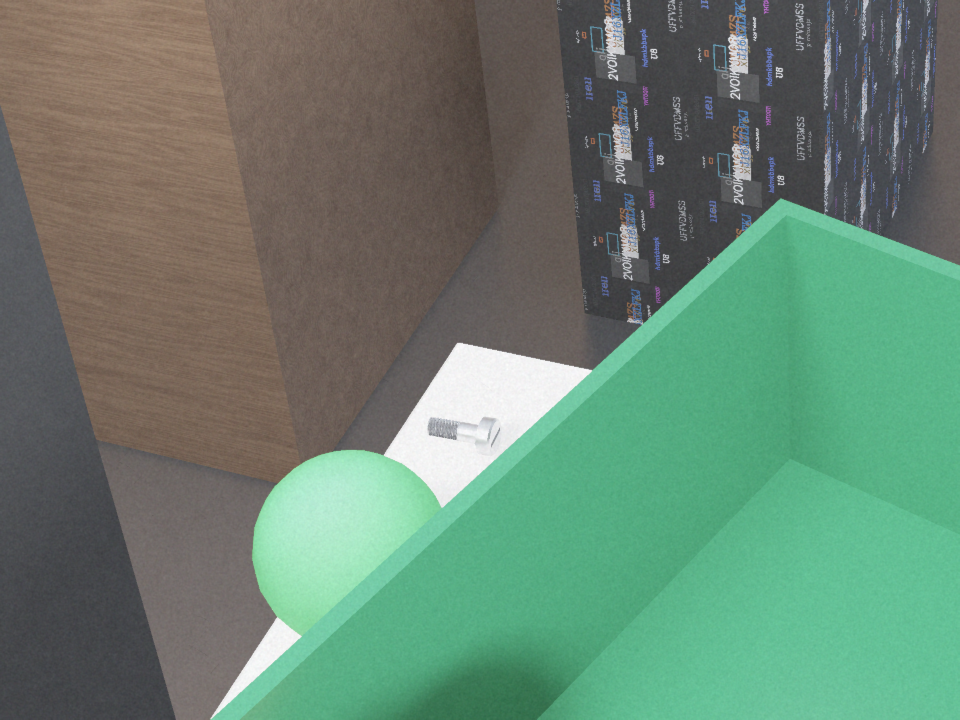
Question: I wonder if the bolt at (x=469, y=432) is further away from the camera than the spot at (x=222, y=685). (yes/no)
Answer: no

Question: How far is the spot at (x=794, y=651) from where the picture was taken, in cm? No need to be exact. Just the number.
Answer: 79

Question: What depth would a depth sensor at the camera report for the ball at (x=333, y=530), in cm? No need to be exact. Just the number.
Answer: 77

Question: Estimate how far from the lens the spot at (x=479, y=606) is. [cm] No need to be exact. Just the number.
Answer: 72

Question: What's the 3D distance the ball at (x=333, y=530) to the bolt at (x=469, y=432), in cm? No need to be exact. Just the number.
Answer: 12

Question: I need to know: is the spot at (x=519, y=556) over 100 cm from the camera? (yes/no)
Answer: no

